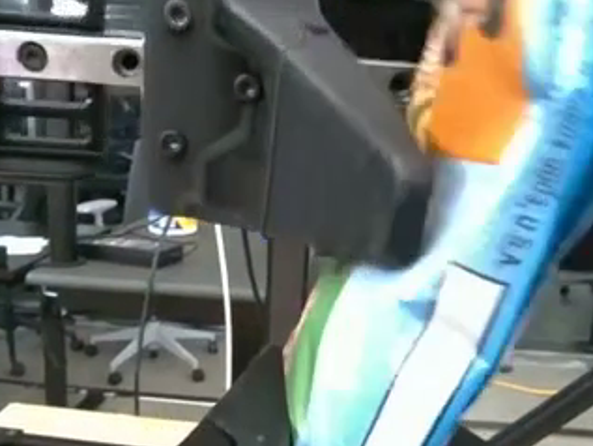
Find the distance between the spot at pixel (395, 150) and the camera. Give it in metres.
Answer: 0.08 m
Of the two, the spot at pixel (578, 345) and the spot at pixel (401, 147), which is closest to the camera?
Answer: the spot at pixel (401, 147)
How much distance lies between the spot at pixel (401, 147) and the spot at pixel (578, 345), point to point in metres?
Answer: 4.00 m
